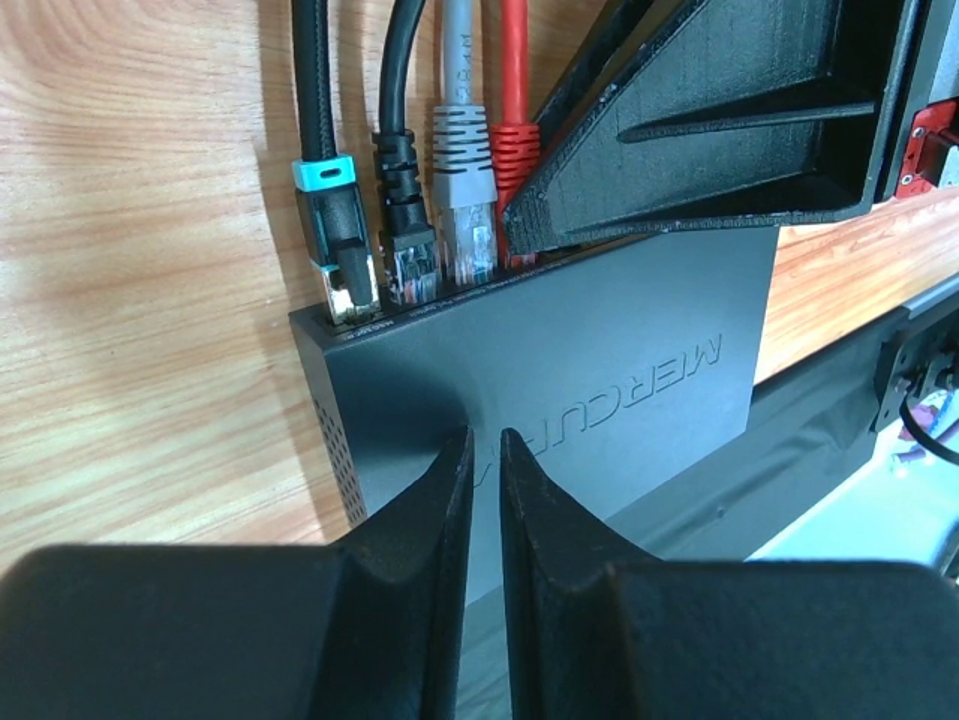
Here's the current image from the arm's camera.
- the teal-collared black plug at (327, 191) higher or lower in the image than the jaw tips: higher
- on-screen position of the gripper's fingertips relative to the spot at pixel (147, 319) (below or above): below
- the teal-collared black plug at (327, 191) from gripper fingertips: 71 mm
